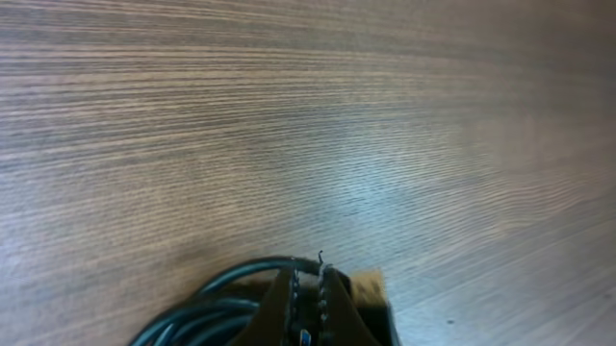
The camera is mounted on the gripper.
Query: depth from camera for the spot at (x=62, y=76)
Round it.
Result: approx. 13 cm
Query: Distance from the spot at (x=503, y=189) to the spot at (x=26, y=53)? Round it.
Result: approx. 32 cm
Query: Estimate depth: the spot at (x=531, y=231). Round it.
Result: approx. 28 cm
